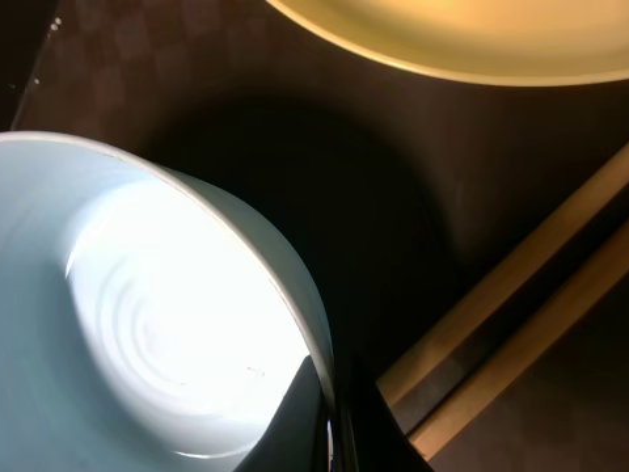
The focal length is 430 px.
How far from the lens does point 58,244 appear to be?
0.435ft

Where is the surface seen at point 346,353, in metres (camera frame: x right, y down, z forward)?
(0.009, 0.034, 0.124)

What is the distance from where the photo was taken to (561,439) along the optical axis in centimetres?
10.9

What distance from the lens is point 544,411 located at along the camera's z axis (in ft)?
0.357

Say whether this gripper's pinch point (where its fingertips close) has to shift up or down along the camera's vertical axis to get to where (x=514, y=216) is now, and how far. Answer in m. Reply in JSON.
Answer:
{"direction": "up", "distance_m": 0.039}

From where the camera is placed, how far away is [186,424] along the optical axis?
13.2cm

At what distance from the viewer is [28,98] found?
14.9 cm

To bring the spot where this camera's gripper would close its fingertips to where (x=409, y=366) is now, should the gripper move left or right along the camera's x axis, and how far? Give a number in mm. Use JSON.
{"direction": "right", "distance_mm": 25}

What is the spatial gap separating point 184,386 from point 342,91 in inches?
3.91

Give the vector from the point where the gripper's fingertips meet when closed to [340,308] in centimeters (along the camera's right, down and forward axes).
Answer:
(0.6, -1.3, 2.8)

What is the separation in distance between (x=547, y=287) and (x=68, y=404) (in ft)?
0.469

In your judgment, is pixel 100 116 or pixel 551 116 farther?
pixel 100 116

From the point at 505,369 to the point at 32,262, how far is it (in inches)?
5.54

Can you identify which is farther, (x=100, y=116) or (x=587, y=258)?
(x=100, y=116)

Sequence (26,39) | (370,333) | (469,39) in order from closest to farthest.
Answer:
(469,39)
(370,333)
(26,39)

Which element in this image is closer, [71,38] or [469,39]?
[469,39]

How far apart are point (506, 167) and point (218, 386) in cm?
10.1

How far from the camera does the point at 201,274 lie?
12.5cm

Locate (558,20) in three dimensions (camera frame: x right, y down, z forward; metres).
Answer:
(0.054, -0.048, 0.092)

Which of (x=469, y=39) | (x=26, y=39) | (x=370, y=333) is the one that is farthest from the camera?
(x=26, y=39)

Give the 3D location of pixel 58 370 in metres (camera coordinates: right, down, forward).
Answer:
(-0.081, 0.042, 0.135)

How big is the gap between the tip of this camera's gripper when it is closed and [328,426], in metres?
0.020

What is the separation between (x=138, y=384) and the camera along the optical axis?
5.37 inches

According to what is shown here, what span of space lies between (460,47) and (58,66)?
0.129 metres

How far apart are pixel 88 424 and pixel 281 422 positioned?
0.098 metres

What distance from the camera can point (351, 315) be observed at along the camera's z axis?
122 mm

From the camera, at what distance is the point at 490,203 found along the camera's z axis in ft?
0.348
